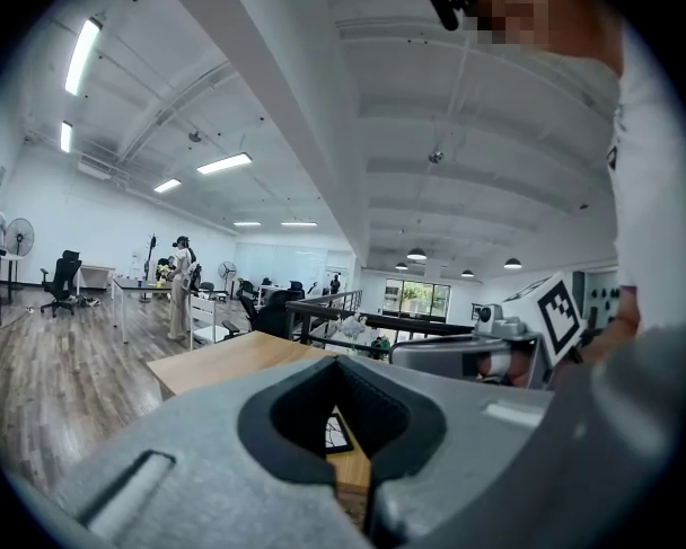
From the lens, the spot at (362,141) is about 2.67 meters away.
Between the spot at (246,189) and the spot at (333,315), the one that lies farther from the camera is the spot at (246,189).
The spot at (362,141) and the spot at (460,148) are 1.81 meters apart.
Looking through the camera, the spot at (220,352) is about 0.74 meters away.
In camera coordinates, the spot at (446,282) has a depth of 6.47 meters.
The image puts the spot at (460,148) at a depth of 2.30 meters.
